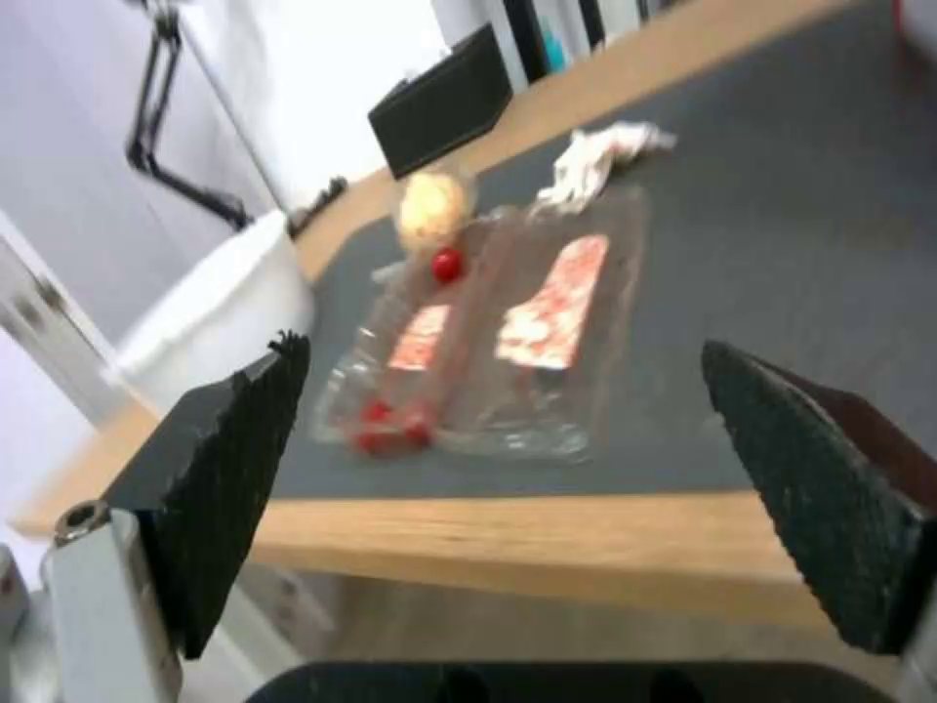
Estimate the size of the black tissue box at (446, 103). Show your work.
Real size ≈ 22.5 cm
Endpoints: (381, 146), (503, 67)
Size in pixels = √((503 - 381)² + (146 - 67)²) = 145 px
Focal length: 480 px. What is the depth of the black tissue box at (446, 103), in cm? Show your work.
Distance from the camera = focal length × real size / size in pixels = 480 × 22.5 / 145 = 74.5 cm
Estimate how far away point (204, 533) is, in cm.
8.2
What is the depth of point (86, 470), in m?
0.666
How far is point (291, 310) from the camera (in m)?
0.513
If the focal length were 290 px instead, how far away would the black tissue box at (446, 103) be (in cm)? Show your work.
Distance from the camera = focal length × real size / size in pixels = 290 × 22.5 / 145 = 45.0 cm
